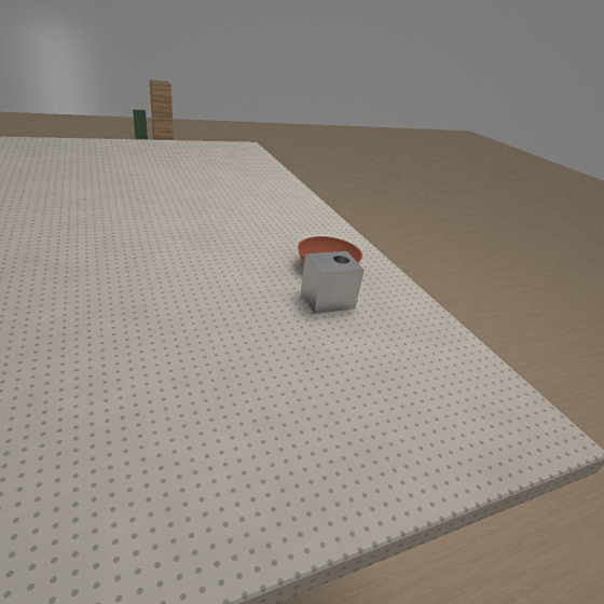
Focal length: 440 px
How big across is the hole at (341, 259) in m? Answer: 0.023
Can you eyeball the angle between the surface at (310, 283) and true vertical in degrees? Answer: 0
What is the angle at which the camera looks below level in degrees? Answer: 33
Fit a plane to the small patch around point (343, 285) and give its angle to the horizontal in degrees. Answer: 90
